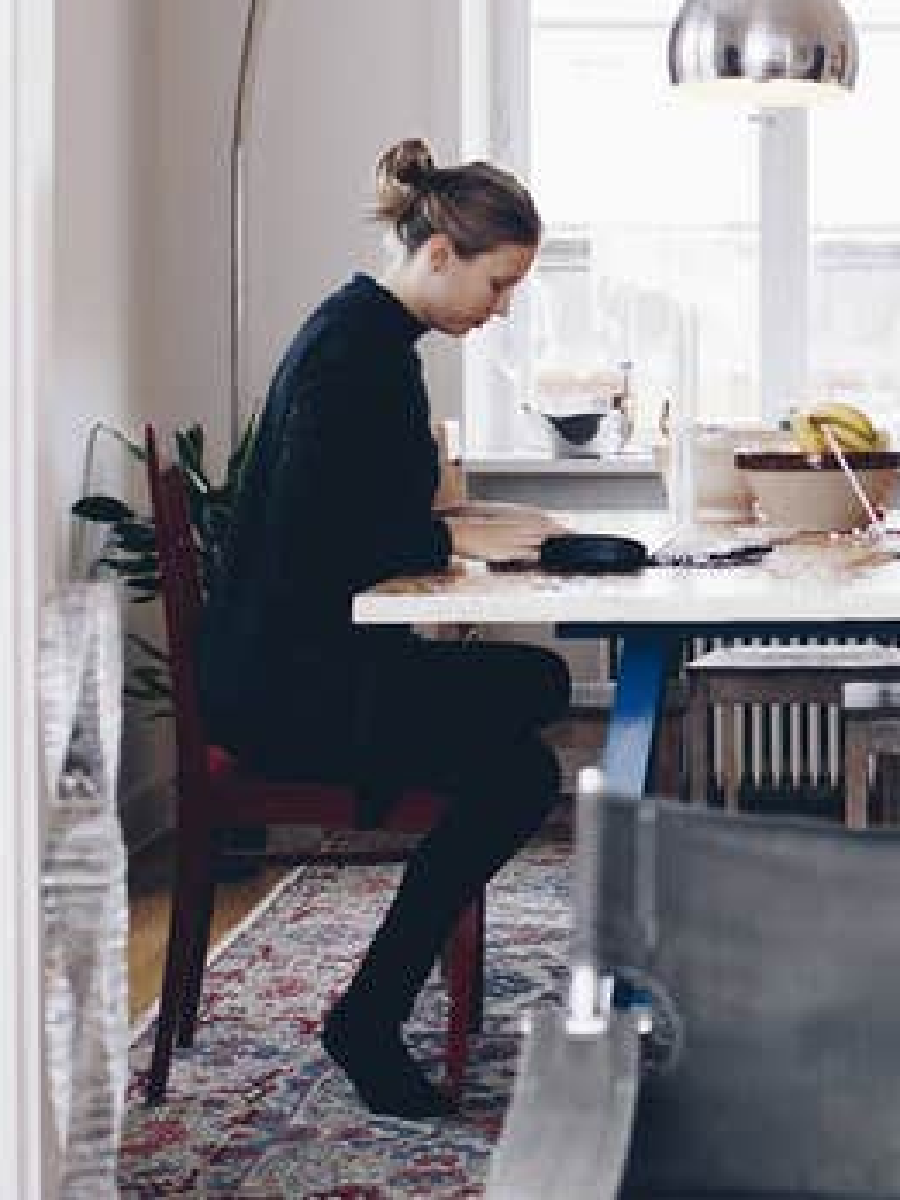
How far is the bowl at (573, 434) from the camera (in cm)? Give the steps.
Edges: (542, 428), (623, 424)
True size: about 18.2 cm
Apparent size = sqrt((623 - 542)^2 + (428 - 424)^2) = 81 px
Focal length: about 2110 px
Depth = focal length * true size / apparent size = 2110 * 18.2 / 81 = 474.1 cm
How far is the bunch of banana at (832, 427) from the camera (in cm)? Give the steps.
Edges: (787, 431), (881, 427)
True size: about 14.0 cm
Apparent size = sqrt((881 - 787)^2 + (431 - 427)^2) = 94 px
Depth = focal length * true size / apparent size = 2110 * 14.0 / 94 = 314.3 cm
